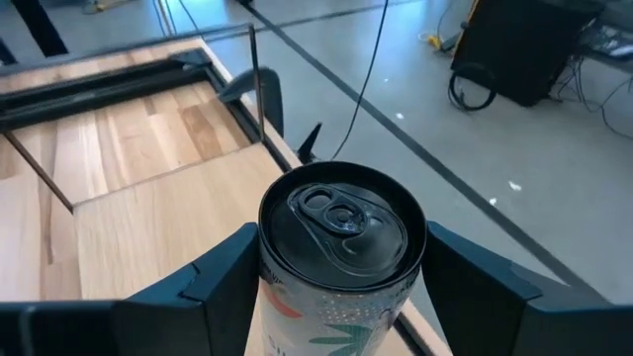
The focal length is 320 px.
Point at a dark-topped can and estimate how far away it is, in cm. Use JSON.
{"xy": [343, 222], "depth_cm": 10.1}
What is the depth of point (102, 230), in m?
0.29
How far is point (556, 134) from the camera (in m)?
1.83
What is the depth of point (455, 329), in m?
0.08
